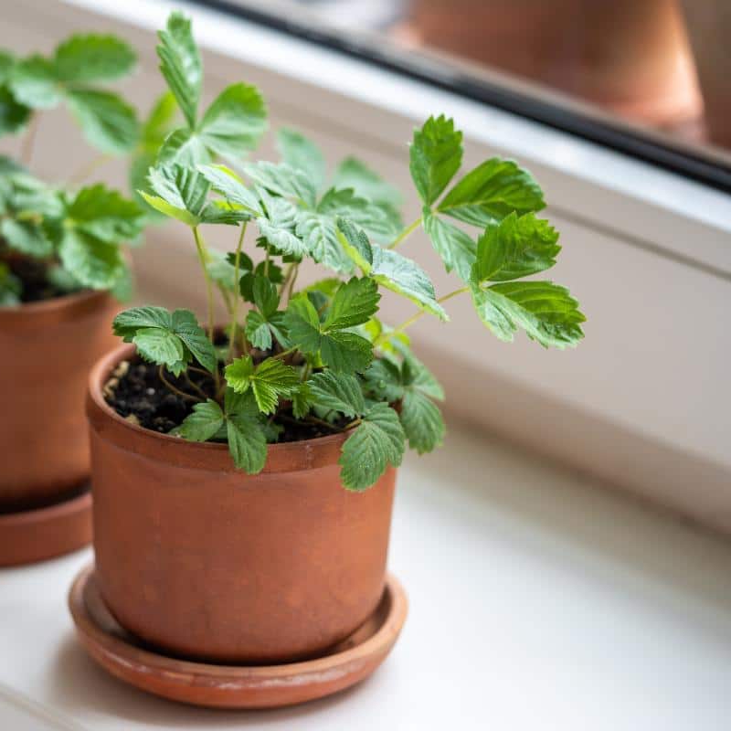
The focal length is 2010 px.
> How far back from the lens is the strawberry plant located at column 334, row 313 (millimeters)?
765 mm
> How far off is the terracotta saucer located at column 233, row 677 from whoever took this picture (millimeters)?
815 mm
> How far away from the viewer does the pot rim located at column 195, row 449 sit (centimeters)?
78.4 cm
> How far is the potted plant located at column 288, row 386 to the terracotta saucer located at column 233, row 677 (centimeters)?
12.7 cm
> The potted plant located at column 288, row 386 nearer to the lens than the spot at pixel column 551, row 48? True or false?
True
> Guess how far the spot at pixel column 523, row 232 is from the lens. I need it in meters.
0.750 m
